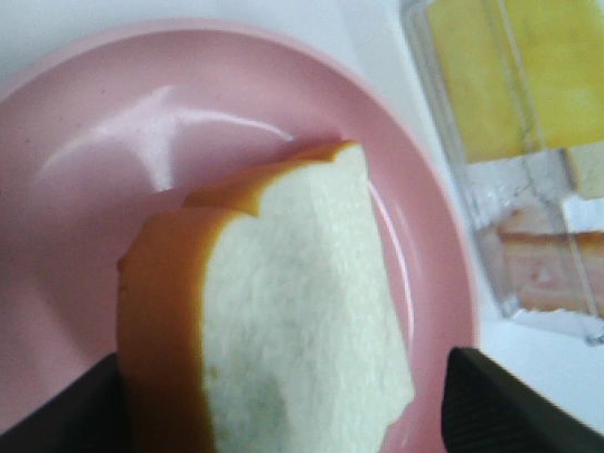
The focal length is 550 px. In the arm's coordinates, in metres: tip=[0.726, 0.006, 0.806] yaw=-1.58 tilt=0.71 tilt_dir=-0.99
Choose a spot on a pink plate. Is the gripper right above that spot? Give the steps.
Pink plate: at (138, 114)
Spot straight below the gripper: (157, 340)
Gap right in the image ≈ -0.009 m
Gap up in the image ≈ 0.071 m
Image right, in the arm's axes = (cos(yaw), sin(yaw)) = (cos(-1.58), sin(-1.58)) = (-0.009, -1.000)
Image up, in the arm's axes = (-sin(yaw), cos(yaw)) = (1.000, -0.009)
Move = gap right × image right + gap up × image up = -0.009 × (-0.009, -1.000) + 0.071 × (1.000, -0.009) = (0.071, 0.008) m
Target = tip + move = (0.726, 0.006) + (0.071, 0.008) = (0.797, 0.014) m
Length of the move = √(0.071² + 0.008²) = 0.071 m
Lined up (within 0.02 m)? 0.071 ≥ 0.02, so no
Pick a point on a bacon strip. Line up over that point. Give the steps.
Bacon strip: at (540, 260)
Spot straight below the gripper: (157, 340)
Gap right in the image ≈ 0.179 m
Gap up in the image ≈ 0.027 m
Image right, in the arm's axes = (cos(yaw), sin(yaw)) = (cos(-1.58), sin(-1.58)) = (-0.009, -1.000)
Image up, in the arm's axes = (-sin(yaw), cos(yaw)) = (1.000, -0.009)
Move = gap right × image right + gap up × image up = 0.179 × (-0.009, -1.000) + 0.027 × (1.000, -0.009) = (0.025, -0.179) m
Target = tip + move = (0.726, 0.006) + (0.025, -0.179) = (0.751, -0.173) m
Length of the move = √(0.025² + (-0.179)²) = 0.181 m
Lined up to begin with (within 0.02 m)? 0.181 ≥ 0.02, so no
